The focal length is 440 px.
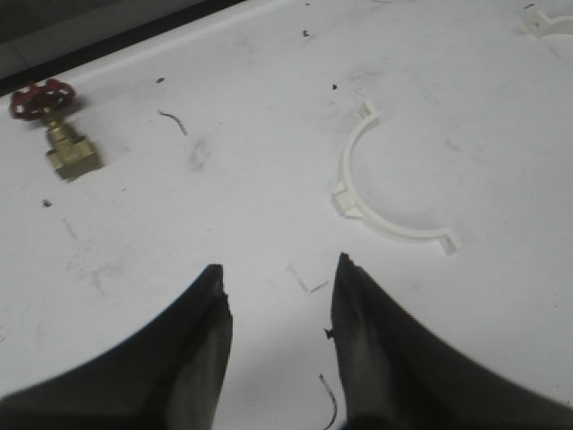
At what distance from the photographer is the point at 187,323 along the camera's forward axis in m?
0.087

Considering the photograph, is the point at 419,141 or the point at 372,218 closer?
the point at 372,218

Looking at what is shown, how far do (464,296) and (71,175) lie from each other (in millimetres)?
333

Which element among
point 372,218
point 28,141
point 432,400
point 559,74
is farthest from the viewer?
point 559,74

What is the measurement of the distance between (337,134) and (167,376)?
1.129ft

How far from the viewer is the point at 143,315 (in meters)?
0.335

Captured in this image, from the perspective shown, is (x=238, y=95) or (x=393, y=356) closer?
(x=393, y=356)

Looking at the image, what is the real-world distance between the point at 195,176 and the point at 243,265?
0.087m

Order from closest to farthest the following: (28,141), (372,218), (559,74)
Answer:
(372,218) < (28,141) < (559,74)

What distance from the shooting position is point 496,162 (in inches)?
15.56

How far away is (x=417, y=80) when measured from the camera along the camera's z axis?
16.58 inches

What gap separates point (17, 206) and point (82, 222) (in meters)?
0.055

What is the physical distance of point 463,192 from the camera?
15.08 inches

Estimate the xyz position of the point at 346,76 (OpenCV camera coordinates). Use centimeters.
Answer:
(5.7, -11.3, 41.8)

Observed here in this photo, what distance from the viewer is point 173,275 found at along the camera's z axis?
1.138ft

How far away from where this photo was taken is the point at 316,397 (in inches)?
12.67

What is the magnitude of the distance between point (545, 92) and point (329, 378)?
333mm

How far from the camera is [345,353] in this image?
112 mm

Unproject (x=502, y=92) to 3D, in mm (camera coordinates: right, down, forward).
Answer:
(205, -97, 421)

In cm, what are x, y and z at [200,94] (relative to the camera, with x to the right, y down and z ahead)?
(-7.9, -9.2, 40.3)

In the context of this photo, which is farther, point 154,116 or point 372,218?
point 154,116

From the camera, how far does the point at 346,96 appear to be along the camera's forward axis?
0.411 meters

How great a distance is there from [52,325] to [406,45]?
15.56 inches
